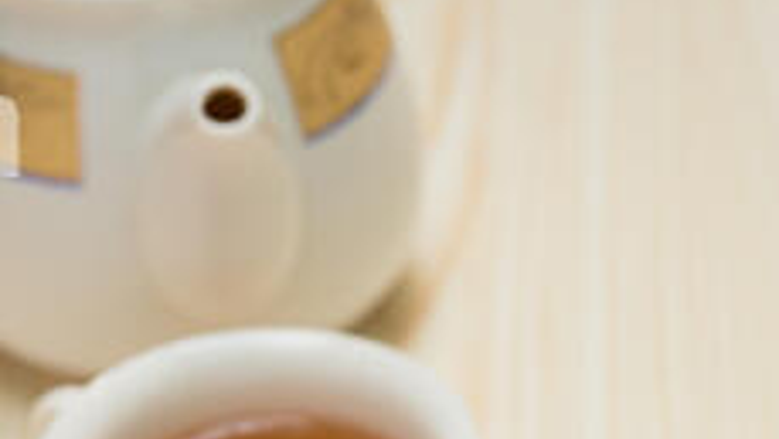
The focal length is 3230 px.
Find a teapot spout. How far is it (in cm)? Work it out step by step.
Position in the image: (219, 202)
Opposite edges: (209, 76), (226, 324)
Size in pixels = √((226 - 209)² + (324 - 76)²) = 249 px
Physical size ≈ 4.9 cm
Depth = focal length · physical size / size in pixels = 3230 · 4.9 / 249 = 63.6 cm
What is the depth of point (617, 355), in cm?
70.6
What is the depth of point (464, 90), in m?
0.81
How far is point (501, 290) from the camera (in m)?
0.73
